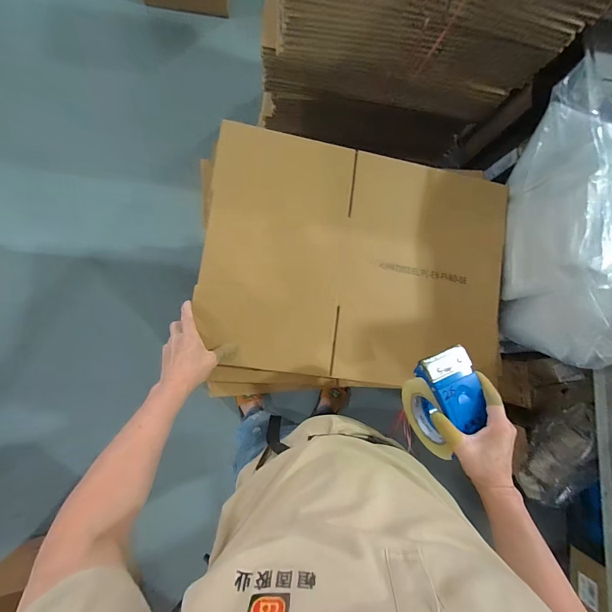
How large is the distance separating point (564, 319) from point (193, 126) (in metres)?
1.76

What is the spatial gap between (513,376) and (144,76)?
1990 mm

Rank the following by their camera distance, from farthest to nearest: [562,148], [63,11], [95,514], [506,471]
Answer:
1. [63,11]
2. [562,148]
3. [506,471]
4. [95,514]

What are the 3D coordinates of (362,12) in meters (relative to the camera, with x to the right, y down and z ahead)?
(0.115, -0.595, 0.680)

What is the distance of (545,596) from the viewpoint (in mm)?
338

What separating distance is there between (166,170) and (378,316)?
5.068 feet

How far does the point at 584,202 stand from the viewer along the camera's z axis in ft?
1.74

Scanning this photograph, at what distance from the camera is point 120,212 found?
1698 millimetres

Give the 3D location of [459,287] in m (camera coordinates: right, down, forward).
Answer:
(0.313, -0.037, 0.662)

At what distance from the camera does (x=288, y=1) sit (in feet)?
2.17

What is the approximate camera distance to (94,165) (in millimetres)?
1580

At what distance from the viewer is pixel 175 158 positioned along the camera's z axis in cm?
171.0

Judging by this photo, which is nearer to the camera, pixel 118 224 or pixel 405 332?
pixel 405 332

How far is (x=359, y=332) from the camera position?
64.9 cm

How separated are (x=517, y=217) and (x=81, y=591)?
2.738 ft

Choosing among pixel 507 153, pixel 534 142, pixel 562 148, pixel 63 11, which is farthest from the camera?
pixel 63 11

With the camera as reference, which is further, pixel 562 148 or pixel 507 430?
pixel 562 148

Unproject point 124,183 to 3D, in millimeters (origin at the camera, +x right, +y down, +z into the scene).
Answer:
(-905, -609, 1671)

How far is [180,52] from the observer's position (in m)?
1.52

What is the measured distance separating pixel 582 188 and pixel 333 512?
62.1cm

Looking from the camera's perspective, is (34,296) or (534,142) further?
(34,296)

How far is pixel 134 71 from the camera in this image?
4.981 ft

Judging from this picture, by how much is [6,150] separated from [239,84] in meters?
1.04
